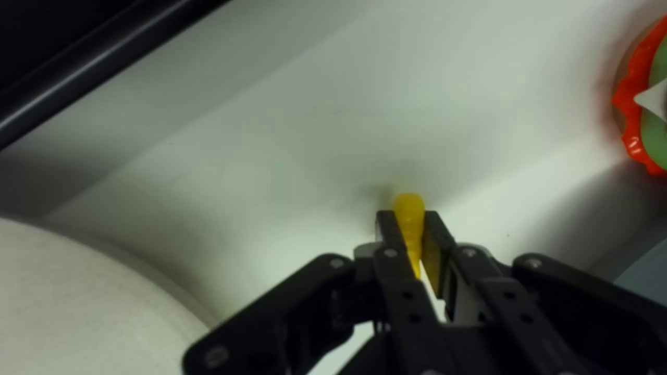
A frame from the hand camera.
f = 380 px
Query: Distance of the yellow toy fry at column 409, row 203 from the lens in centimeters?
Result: The z-distance from the camera to the yellow toy fry at column 409, row 203 is 16.6cm.
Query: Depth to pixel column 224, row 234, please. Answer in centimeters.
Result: From the look of it, pixel column 224, row 234 is 18.2cm from the camera.
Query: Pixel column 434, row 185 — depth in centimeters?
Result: From the lens, pixel column 434, row 185 is about 17.9cm away.
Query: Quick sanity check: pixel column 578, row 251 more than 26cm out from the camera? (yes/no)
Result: No.
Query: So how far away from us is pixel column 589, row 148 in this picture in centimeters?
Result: Pixel column 589, row 148 lies at roughly 17.7cm from the camera.
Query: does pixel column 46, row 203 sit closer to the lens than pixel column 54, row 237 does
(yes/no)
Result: No.
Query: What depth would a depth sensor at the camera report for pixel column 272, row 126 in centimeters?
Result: The distance from the camera to pixel column 272, row 126 comes out to 16.7cm.
